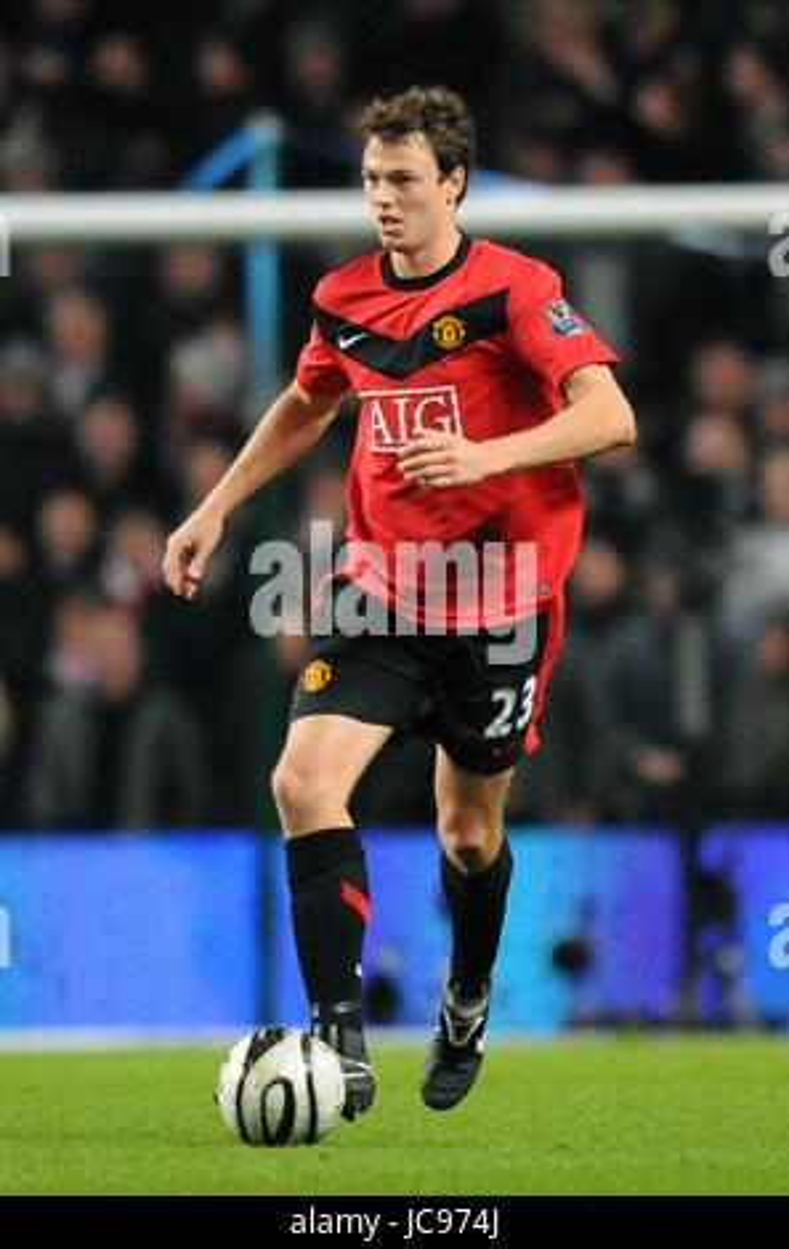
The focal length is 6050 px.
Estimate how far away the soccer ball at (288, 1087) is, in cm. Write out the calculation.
Edge pixels: (215, 1087), (345, 1087)
Actual span: about 23.0 cm
Span in the image = 345 - 215 = 130 px
Distance = focal length * actual span / span in the image = 6050 * 23.0 / 130 = 1070.4 cm
